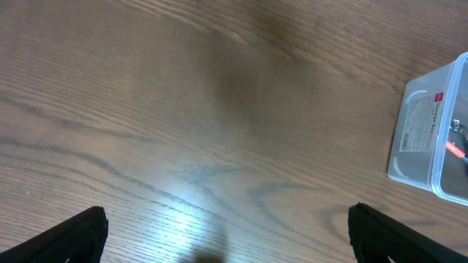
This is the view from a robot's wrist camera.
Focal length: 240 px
### fingers to the container at [428, 164] how far
(a) 15.4 cm
(b) 30.1 cm
(c) 58.8 cm
(d) 7.9 cm
b

